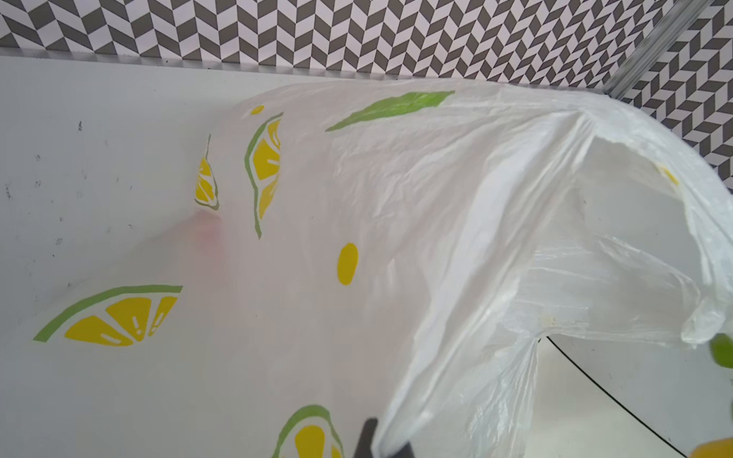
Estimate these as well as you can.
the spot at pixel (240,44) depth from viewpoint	49 centimetres.
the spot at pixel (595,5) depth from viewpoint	61 centimetres.
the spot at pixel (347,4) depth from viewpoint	49 centimetres.
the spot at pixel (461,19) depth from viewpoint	56 centimetres.
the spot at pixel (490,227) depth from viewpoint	10 centimetres.
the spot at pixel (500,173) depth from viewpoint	10 centimetres.
